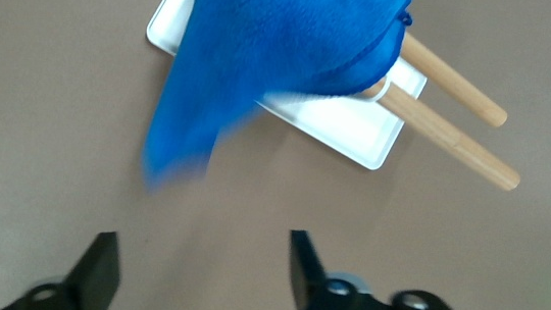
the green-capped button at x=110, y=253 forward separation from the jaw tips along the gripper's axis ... not in frame
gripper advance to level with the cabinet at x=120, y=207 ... can't see any cabinet
